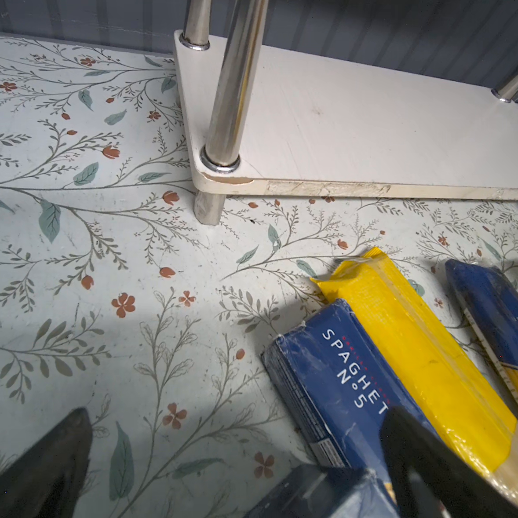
The spaghetti box at column 337, row 383 lies ahead of the gripper tips, along the gripper axis, by 6.6 centimeters.
The gap from the gripper tips to the yellow bag at column 475, row 423 is around 20.6 centimeters.
The side of the gripper that the spaghetti box at column 337, row 383 is on is the right.
